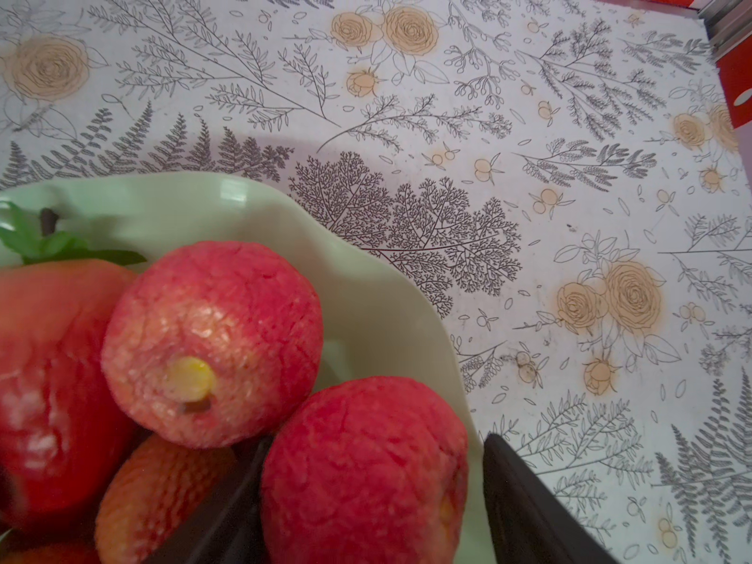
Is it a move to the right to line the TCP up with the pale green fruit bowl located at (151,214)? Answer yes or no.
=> no
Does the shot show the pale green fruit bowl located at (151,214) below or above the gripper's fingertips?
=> Above.
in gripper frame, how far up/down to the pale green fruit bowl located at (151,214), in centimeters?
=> 5 cm up.
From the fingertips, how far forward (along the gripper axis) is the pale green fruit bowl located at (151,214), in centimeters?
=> 5 cm forward.
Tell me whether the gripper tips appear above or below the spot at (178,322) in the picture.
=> Below.
